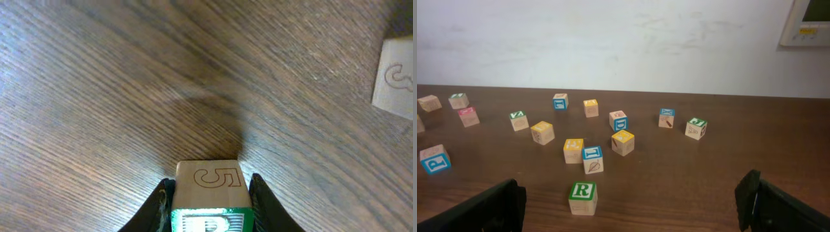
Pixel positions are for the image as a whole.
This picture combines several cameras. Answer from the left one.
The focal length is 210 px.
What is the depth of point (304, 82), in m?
0.09
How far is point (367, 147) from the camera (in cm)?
11.2
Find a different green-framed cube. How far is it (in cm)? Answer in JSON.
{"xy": [208, 192], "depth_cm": 8.2}
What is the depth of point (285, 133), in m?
0.10
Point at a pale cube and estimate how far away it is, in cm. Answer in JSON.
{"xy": [394, 77], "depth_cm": 8.7}
